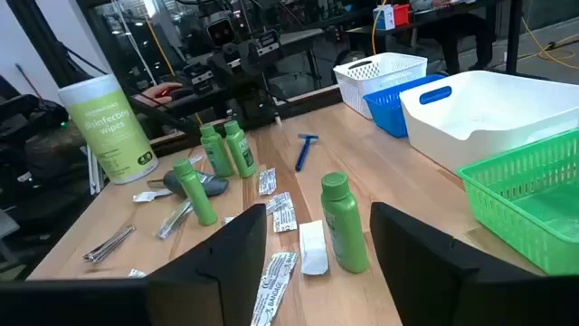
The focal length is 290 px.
Is the green bottle at pixel 338,200 positioned to the left or right of the gripper in this frame? Right
Give me the depth of the green bottle at pixel 338,200. Measure in inches. 9.9 inches
